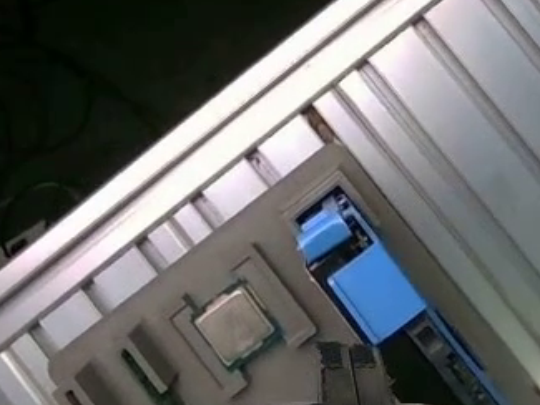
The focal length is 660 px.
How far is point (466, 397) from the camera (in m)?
0.214
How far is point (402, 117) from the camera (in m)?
0.372
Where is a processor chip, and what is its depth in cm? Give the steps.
Pixel: (235, 326)
Opposite edges: (216, 300), (252, 350)
Size in the image = √((252 - 216)² + (350 - 300)²) = 62 px
True size ≈ 3.3 cm
Depth = focal length × true size / size in the image = 660 × 3.3 / 62 = 35.1 cm
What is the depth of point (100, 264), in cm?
37.2
